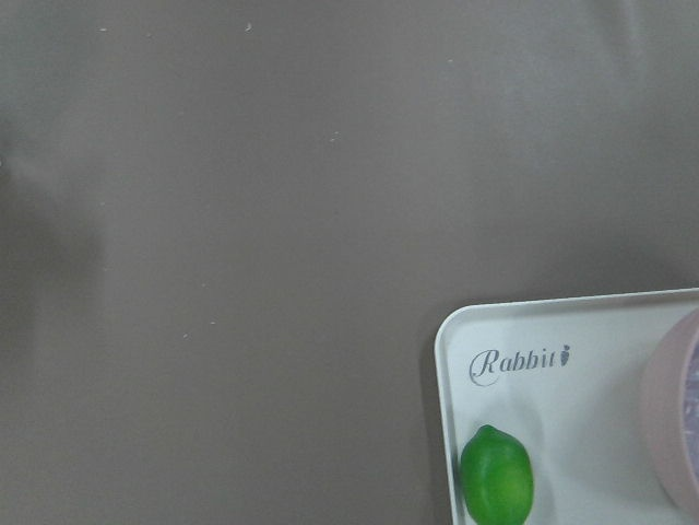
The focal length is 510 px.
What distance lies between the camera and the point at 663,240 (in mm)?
447

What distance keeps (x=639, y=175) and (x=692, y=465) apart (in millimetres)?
256

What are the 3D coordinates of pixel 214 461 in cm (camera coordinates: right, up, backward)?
(-9.6, -13.9, -36.1)

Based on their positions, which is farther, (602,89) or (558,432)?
(602,89)

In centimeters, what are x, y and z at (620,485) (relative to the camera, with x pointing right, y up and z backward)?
(21.1, -17.1, -39.5)

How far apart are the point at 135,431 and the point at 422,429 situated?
0.680 ft

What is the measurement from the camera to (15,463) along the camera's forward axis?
0.344 meters

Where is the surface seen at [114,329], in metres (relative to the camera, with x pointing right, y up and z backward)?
(-0.172, -0.047, -0.370)

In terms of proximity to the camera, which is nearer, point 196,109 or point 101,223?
point 101,223

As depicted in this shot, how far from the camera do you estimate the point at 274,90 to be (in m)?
0.426

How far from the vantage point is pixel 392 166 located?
1.397ft

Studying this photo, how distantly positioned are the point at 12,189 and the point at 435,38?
1.213 feet

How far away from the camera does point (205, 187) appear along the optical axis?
0.401 metres

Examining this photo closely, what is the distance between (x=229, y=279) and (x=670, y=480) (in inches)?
13.17

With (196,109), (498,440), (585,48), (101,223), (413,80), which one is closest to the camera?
(498,440)

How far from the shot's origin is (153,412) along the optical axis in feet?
1.189

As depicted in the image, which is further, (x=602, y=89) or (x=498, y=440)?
(x=602, y=89)

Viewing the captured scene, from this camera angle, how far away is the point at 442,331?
0.391 m

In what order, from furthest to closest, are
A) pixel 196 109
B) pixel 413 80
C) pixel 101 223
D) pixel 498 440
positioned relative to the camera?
1. pixel 413 80
2. pixel 196 109
3. pixel 101 223
4. pixel 498 440

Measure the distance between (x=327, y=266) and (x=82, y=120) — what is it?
0.224 metres

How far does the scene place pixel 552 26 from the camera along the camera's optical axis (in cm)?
47.7

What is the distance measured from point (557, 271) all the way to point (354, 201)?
0.180 meters

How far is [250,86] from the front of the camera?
0.424 metres
